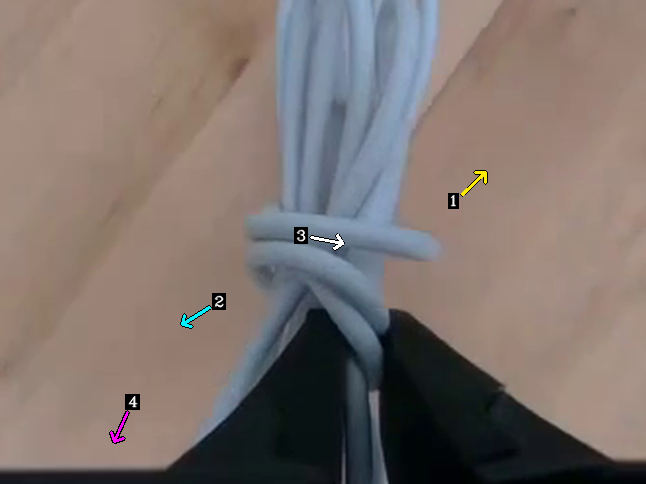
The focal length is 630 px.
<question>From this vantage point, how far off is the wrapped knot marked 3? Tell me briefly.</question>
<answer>Approximately 10.1 cm.</answer>
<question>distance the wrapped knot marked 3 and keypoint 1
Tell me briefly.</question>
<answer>Around 9.0 cm, point to point.</answer>
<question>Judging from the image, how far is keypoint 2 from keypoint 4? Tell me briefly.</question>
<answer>About 3.4 cm apart.</answer>
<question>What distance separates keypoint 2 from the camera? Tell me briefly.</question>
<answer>About 16.5 cm from the camera.</answer>
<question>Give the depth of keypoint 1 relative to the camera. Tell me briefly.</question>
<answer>Looks like 17.8 cm.</answer>
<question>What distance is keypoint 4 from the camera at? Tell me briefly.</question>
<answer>I'd estimate 16.1 cm.</answer>
